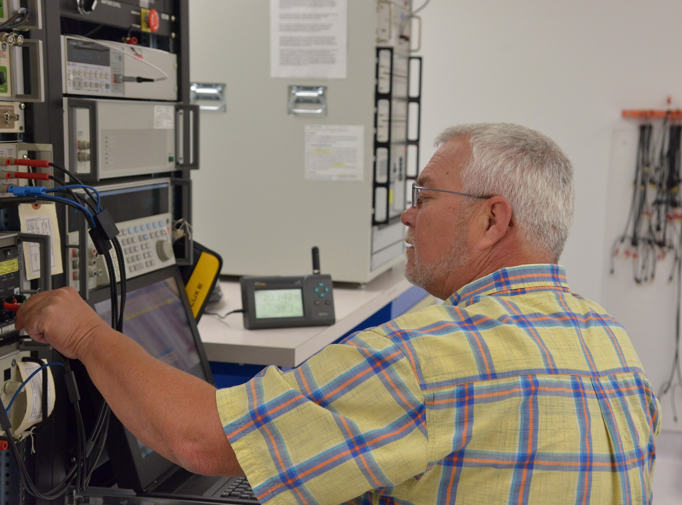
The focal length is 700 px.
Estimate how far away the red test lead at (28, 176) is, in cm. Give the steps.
Edges: (0, 174), (50, 176)
Actual size ≈ 8.1 cm
Size in the image = √((50 − 0)² + (176 − 174)²) = 50 px
Distance from the camera = focal length × actual size ÷ size in the image = 700 × 8.1 ÷ 50 = 113.4 cm
